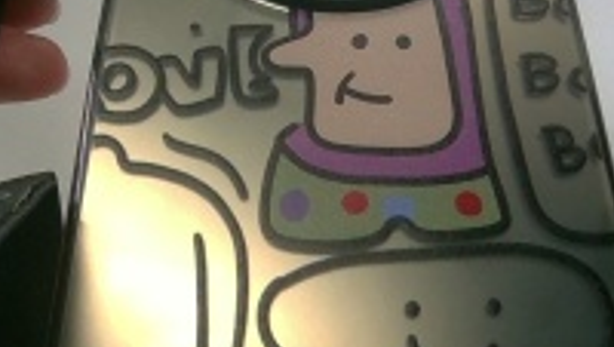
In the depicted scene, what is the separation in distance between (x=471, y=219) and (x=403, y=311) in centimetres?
1.6

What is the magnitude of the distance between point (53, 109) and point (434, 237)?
0.243 meters

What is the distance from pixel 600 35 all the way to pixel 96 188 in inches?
6.58

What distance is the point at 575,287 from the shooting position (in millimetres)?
88

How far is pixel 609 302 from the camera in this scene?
0.087m

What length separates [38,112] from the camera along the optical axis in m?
0.290

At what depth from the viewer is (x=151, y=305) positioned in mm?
90

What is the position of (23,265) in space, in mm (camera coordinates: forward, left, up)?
(84, 37, -12)

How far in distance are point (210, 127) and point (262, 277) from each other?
0.025 m

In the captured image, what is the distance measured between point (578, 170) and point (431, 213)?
0.072 feet

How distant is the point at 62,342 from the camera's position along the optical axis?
3.44 inches

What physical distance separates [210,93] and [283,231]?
0.025 metres

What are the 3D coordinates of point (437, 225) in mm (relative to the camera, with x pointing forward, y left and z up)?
(93, -18, -7)

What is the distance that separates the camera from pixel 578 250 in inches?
3.56

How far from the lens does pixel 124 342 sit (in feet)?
0.288

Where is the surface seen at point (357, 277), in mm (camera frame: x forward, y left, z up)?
(90, -7, -14)

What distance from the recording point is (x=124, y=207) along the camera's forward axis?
0.096 metres

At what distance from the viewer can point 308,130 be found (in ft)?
0.327
